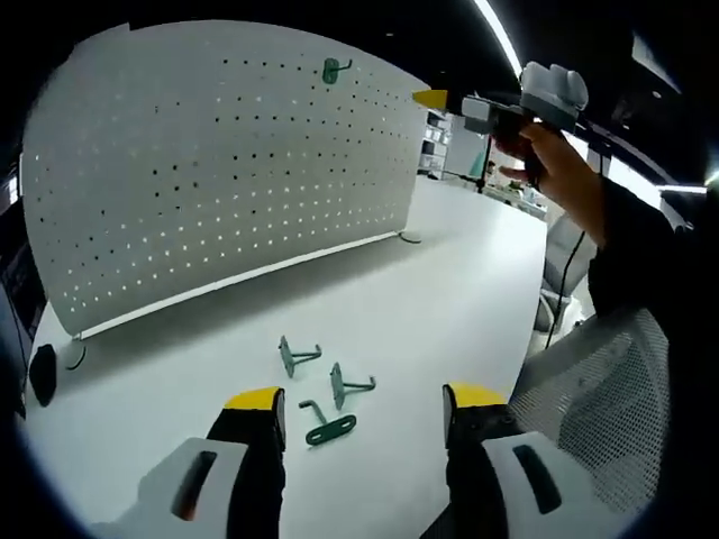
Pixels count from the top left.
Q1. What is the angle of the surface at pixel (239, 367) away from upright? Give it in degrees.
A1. about 90 deg

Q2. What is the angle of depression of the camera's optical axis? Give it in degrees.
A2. about 30 deg

